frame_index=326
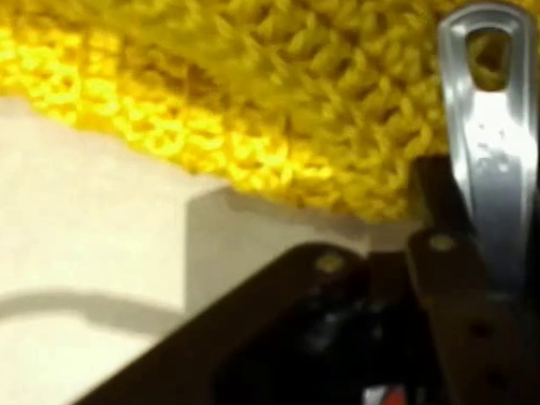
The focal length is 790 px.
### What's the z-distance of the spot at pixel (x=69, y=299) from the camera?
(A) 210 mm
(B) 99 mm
(A) 210 mm

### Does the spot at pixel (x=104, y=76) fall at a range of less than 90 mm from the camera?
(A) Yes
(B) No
(B) No

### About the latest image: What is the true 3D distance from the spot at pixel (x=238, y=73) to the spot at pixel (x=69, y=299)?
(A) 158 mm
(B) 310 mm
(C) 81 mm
(C) 81 mm

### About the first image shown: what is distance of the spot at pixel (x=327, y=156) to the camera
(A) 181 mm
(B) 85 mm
(A) 181 mm

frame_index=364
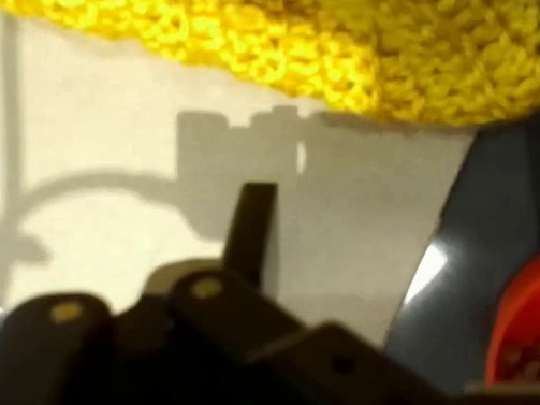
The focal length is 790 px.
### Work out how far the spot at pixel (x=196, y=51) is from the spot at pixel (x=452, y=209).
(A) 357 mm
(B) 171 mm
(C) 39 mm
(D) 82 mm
(D) 82 mm

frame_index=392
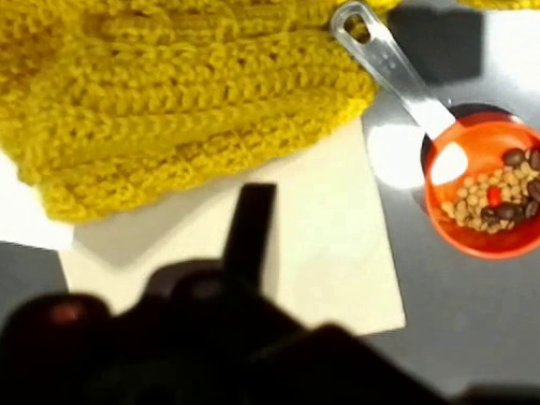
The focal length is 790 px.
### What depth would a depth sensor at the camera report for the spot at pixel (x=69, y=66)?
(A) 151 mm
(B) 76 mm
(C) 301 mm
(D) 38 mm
(C) 301 mm

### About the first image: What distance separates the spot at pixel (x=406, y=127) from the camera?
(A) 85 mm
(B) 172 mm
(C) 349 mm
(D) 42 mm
(B) 172 mm

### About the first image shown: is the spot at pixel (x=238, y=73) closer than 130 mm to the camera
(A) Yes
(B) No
(B) No

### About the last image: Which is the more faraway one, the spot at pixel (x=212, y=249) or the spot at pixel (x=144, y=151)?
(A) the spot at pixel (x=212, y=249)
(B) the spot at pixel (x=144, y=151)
(A) the spot at pixel (x=212, y=249)

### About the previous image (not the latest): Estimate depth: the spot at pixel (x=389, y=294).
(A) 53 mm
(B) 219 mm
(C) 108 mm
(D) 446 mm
(B) 219 mm

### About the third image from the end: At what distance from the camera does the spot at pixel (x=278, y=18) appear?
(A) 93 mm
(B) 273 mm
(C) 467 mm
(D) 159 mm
(D) 159 mm

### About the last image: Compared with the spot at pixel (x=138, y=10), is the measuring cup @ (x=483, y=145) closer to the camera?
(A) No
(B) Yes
(A) No

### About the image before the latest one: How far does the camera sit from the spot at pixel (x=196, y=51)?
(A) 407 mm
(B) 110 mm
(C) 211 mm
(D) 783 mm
(C) 211 mm

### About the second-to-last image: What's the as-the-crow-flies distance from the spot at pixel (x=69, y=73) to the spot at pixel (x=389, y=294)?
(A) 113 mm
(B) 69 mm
(A) 113 mm

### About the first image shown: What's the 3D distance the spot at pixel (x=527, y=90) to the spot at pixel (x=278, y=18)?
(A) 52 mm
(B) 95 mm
(A) 52 mm

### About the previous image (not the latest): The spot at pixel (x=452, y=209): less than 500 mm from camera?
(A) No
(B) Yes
(B) Yes

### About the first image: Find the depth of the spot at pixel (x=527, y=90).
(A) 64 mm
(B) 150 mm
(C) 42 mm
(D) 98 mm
(B) 150 mm

